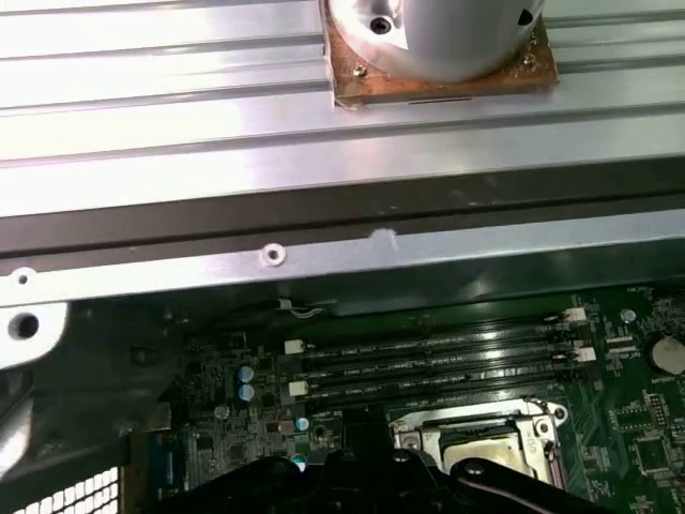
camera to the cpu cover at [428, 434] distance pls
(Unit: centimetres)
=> 21.3 centimeters
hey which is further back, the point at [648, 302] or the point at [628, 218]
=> the point at [648, 302]
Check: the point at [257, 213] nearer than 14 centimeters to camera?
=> yes
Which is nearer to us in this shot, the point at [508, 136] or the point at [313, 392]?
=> the point at [313, 392]
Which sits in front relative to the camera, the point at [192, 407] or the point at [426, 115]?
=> the point at [192, 407]
